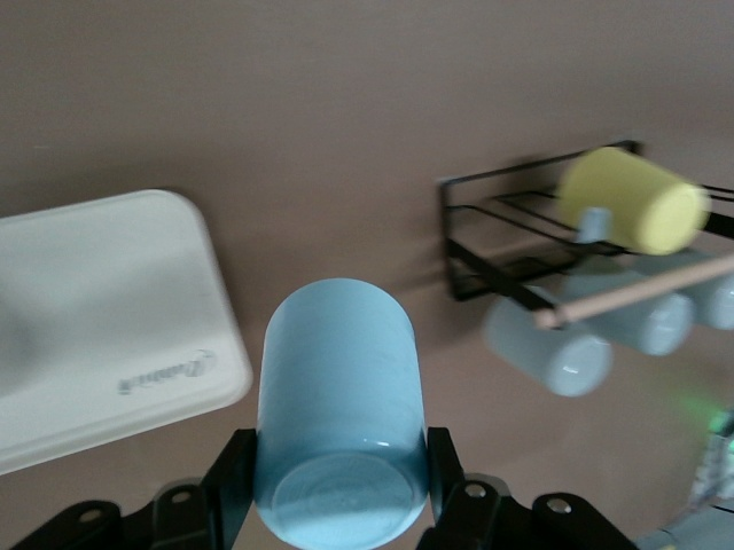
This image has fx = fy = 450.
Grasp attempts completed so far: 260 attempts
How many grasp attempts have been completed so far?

So far, 260 grasp attempts have been completed.

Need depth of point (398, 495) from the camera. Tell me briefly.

I'd estimate 13.2 cm.

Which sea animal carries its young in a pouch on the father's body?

The seahorse

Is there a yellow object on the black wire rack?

Yes, there is

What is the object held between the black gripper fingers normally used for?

Holding drinks

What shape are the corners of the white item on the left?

The corners of the white item are rounded.

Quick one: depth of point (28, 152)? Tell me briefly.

Point (28, 152) sits about 32.5 cm away.

